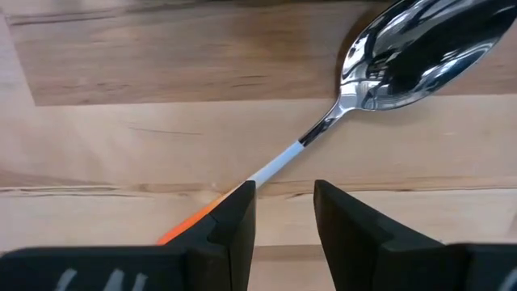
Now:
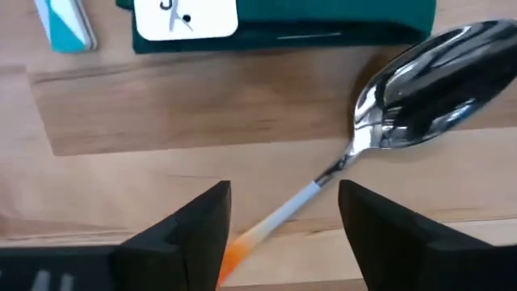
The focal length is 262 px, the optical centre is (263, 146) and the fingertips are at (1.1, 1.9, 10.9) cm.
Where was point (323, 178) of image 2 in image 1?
[308, 138]
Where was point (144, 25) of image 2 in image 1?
out of view
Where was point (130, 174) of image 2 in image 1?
[112, 128]
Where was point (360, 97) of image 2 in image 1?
[349, 52]
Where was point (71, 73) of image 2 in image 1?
[51, 16]
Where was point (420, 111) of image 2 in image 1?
[409, 66]
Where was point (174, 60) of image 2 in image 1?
[160, 7]
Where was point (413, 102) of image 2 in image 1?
[402, 56]
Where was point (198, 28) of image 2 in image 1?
out of view
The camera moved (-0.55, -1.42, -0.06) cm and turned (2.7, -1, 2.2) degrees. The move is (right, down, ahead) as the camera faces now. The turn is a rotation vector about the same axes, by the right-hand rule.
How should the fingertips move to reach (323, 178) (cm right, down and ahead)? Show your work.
In image 1: (308, 138)
Lens distortion: small
With the camera's turn undone = (308, 138) rotated by (-2.7, 1, -2.2) degrees = (313, 149)
Disparity in y = 149 − 178 = -29 px
Pixels from centre = 149 − 146 = 3 px
Depth = (focal length × move down − pixels from centre × move ahead) ÷ disparity = (262 × (-1.42) − 3 × (-0.06)) ÷ (-29) = (-372.04 − (-0.18)) ÷ (-29) = -371.86 ÷ (-29) = 12.8 cm
Right of the camera = (x − centre x) × depth ÷ focal length = (323 − 263) × 12.8 ÷ 262 = 2.9 cm
Down from the camera = (y − centre y) × depth ÷ focal length = (178 − 146) × 12.8 ÷ 262 = 1.6 cm
Offset = (right, down, depth) − fingertips = (2.9, 1.6, 12.8) − (1.1, 1.9, 10.9) = (1.8, -0.3, 1.9) cm
Would closing now pinch that exact spot? no
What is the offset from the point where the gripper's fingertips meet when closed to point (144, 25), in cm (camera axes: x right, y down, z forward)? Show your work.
In image 1: out of view, so can't triangulate
Depth ≈ 10.2 cm
Right of the camera = (x − centre x) × depth ÷ focal length = (144 − 263) × 10.2 ÷ 262 = -4.6 cm
Down from the camera = (y − centre y) × depth ÷ focal length = (25 − 146) × 10.2 ÷ 262 = -4.7 cm
Offset = (right, down, depth) − fingertips = (-4.6, -4.7, 10.2) − (1.1, 1.9, 10.9) = (-5.7, -6.6, -0.7) cm
Would closing now pinch that exact spot? no
